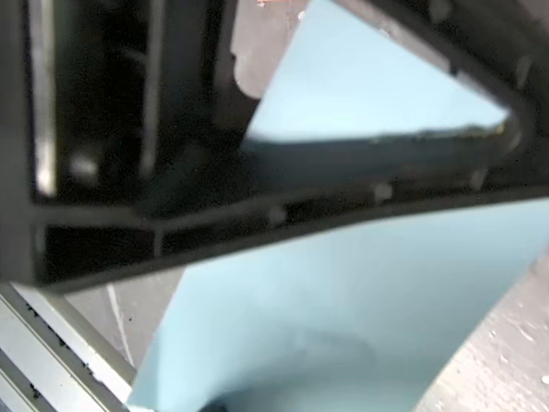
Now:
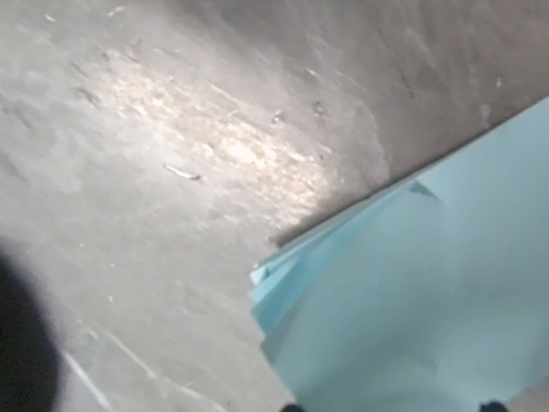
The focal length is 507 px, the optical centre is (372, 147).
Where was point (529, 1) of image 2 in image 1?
out of view
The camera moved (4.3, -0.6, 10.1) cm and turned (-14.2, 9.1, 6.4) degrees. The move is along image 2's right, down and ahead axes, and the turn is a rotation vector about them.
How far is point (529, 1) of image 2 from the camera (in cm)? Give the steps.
Match in image 1: out of view, so can't triangulate
Estimated depth ≈ 9.8 cm
